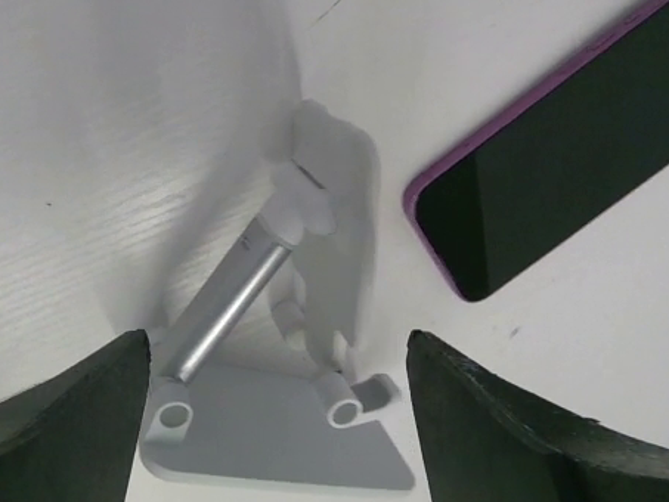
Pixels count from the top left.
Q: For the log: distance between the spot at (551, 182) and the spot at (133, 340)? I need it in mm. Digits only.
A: 186
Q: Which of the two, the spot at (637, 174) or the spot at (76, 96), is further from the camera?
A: spot at (637, 174)
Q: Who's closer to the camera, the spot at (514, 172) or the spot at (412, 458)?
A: spot at (514, 172)
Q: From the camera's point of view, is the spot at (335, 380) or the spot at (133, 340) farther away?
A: spot at (335, 380)
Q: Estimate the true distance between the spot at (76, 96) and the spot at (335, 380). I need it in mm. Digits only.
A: 123
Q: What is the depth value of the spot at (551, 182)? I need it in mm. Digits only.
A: 249
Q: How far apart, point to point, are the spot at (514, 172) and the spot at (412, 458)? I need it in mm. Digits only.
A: 161
